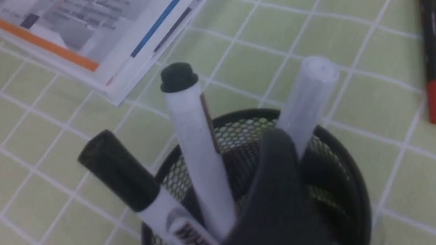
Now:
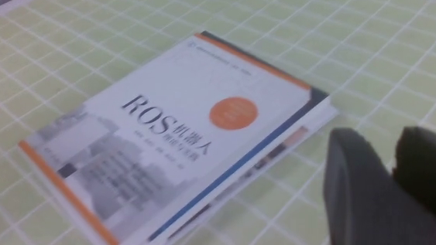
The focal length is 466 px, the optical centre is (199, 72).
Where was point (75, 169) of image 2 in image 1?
[37, 17]
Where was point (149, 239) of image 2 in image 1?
[132, 56]
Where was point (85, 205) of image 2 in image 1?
[56, 43]
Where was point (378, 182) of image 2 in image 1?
on the gripper
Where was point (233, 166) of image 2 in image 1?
out of view
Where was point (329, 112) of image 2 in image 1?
out of view
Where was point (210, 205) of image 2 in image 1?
[191, 8]
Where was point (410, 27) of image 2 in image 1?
out of view
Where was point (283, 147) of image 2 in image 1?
out of view
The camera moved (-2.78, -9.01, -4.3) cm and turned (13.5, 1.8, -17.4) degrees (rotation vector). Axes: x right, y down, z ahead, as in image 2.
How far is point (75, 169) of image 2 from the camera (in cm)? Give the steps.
In image 1: (37, 17)
Lens distortion: small
Without the rotation = (37, 17) rotated by (-13.5, -1.8, 17.4) degrees = (30, 77)
Parallax in y = 77 - 169 = -92 px
Pixels from centre = 77 - 72 = 5 px
Depth = (focal length · move down - pixels from centre · move ahead) / parallax = (466 · (-9.01) - 5 · (-4.3)) / (-92) = (-4198.66 - (-21.5)) / (-92) = -4177.16 / (-92) = 45.4 cm
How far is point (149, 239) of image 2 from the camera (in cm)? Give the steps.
In image 1: (132, 56)
Lens distortion: small
Without the rotation = (132, 56) rotated by (-13.5, -1.8, 17.4) degrees = (107, 143)
Parallax in y = 143 - 239 = -96 px
Pixels from centre = 143 - 72 = 71 px
Depth = (focal length · move down - pixels from centre · move ahead) / parallax = (466 · (-9.01) - 71 · (-4.3)) / (-96) = (-4198.66 - (-305.3)) / (-96) = -3893.36 / (-96) = 40.6 cm
